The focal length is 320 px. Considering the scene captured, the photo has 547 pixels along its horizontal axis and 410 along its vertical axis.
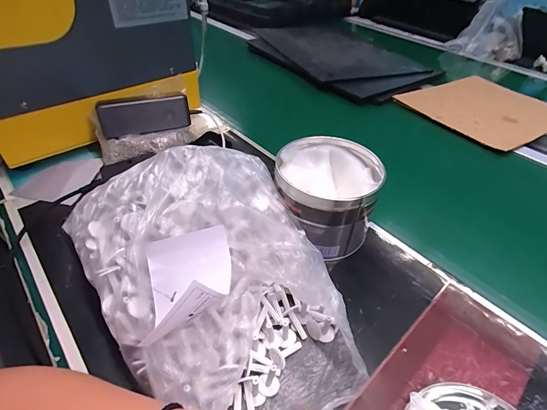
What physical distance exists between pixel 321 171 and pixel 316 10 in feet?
3.66

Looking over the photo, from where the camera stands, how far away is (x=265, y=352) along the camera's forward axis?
311 millimetres

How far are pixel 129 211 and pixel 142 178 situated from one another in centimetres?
3.8

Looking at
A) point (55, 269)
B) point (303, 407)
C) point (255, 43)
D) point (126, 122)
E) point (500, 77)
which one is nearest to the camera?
point (303, 407)

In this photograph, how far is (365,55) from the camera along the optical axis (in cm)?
101.4

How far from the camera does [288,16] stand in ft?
3.90

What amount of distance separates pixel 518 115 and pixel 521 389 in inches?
26.59

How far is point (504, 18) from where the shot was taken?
105.5 centimetres

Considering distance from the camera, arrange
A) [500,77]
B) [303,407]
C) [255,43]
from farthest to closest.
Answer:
1. [500,77]
2. [255,43]
3. [303,407]

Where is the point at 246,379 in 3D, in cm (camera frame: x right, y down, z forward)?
(-2.3, 15.1, 27.7)

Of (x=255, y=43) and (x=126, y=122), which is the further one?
(x=255, y=43)

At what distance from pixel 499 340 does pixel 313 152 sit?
0.966 ft

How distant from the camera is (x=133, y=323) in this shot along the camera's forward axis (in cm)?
28.3

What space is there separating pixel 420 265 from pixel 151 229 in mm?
318

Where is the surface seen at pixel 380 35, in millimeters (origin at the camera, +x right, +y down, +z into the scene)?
(483, -764, 1447)

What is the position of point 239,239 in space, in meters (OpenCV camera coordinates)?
(-0.036, 0.036, 0.336)

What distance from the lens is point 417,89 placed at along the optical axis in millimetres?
842

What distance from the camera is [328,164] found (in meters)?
0.43

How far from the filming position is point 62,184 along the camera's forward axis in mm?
480

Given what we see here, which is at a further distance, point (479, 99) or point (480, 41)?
point (480, 41)

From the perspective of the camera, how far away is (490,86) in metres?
0.90

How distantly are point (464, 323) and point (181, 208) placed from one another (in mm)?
320

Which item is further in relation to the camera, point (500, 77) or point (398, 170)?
point (500, 77)
